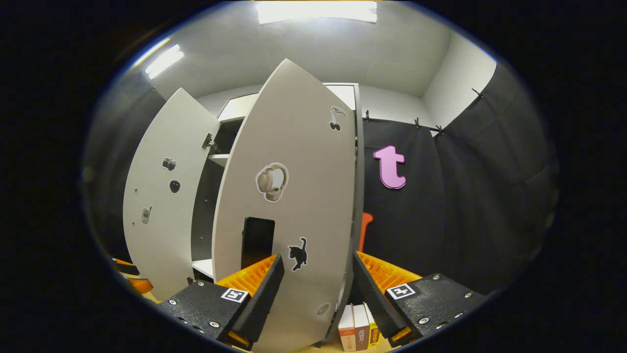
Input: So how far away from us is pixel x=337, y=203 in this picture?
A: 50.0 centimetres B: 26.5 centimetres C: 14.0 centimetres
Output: B: 26.5 centimetres
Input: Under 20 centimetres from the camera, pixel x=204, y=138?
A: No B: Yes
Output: A: No
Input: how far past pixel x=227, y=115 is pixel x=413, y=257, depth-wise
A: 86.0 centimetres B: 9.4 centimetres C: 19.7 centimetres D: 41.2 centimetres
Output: B: 9.4 centimetres
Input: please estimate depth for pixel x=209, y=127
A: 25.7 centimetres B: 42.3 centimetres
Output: B: 42.3 centimetres
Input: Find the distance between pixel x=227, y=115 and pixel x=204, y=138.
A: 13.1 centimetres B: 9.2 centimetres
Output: A: 13.1 centimetres
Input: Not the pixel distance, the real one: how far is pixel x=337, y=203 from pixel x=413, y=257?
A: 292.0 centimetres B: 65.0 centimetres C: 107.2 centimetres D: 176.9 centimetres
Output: B: 65.0 centimetres
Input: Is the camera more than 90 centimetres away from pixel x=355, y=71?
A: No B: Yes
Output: B: Yes
